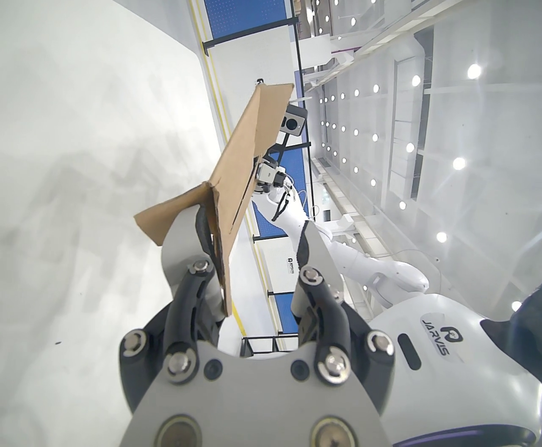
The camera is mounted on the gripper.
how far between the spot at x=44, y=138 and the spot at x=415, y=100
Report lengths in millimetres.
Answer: 5482 mm.
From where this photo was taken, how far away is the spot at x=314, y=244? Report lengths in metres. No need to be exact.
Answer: 0.11 m.
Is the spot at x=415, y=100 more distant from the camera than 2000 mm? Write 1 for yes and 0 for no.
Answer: 1
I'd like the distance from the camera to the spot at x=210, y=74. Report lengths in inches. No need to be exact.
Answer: 103 in.
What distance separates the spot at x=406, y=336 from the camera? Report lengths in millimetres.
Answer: 379 mm.
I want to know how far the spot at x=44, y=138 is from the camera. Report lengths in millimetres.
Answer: 160 mm.
